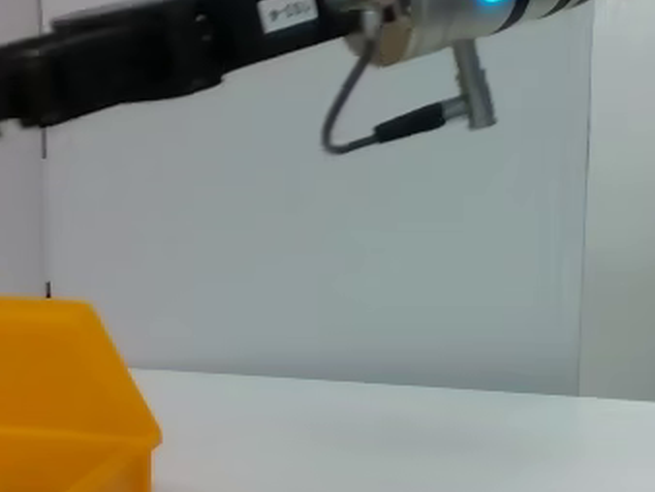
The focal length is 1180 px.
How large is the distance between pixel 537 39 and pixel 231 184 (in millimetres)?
241

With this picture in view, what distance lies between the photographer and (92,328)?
1.740 feet

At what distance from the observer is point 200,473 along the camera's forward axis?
66.0 centimetres

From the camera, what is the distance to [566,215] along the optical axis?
81.8 centimetres

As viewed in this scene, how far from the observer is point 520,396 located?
81.1 centimetres

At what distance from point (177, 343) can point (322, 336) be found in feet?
0.362

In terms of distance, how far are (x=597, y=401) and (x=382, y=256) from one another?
18.1 centimetres

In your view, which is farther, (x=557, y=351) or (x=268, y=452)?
(x=557, y=351)

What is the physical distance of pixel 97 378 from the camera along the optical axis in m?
0.533

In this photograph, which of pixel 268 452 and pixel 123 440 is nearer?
pixel 123 440

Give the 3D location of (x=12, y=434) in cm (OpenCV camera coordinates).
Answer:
(-14.3, 8.6, 54.4)

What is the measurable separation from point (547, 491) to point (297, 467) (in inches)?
5.52

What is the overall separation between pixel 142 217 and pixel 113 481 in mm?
406

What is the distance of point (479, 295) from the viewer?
83.8cm

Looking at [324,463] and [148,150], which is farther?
[148,150]

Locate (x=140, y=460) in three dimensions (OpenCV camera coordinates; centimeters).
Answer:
(-8.1, 9.3, 51.6)

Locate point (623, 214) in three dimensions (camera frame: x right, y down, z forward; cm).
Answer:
(64.9, -7.0, 257.5)

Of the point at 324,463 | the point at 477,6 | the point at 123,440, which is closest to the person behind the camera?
the point at 477,6

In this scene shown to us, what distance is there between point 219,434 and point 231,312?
0.157 meters

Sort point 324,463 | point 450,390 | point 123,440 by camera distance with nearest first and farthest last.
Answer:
point 123,440
point 324,463
point 450,390

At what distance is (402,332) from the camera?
2.794 ft

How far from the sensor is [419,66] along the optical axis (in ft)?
2.699

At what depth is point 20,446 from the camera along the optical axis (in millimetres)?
543
